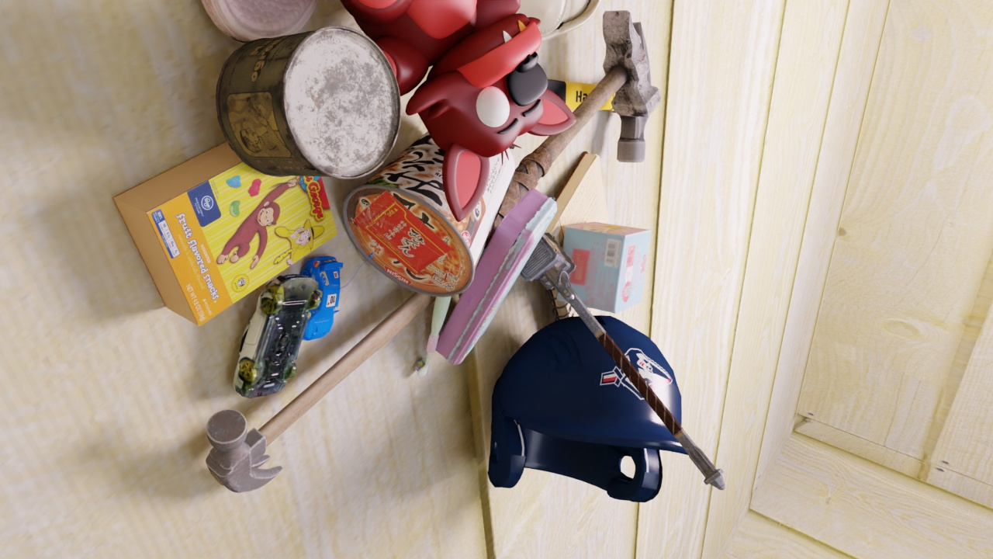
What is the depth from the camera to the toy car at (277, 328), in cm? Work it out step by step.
Edge pixels: (297, 274), (252, 398)
Real size across the view ≈ 10.2 cm
Size in the image = √((297 - 252)² + (398 - 274)²) = 132 px
Focal length ≈ 710 px
Depth = focal length × real size / size in the image = 710 × 10.2 / 132 = 54.9 cm
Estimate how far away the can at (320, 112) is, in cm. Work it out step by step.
Edge pixels: (216, 105), (400, 105)
Real size across the view ≈ 11.7 cm
Size in the image = 400 - 216 = 184 px
Depth = focal length × real size / size in the image = 710 × 11.7 / 184 = 45.1 cm
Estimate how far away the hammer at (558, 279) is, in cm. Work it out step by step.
Edge pixels: (533, 251), (724, 489)
Real size across the view ≈ 31.1 cm
Size in the image = √((724 - 533)² + (489 - 251)²) = 305 px
Depth = focal length × real size / size in the image = 710 × 31.1 / 305 = 72.4 cm
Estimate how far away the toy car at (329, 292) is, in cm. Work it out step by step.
Edge pixels: (321, 256), (321, 338)
Real size across the view ≈ 6.7 cm
Size in the image = 338 - 256 = 82 px
Depth = focal length × real size / size in the image = 710 × 6.7 / 82 = 58.0 cm
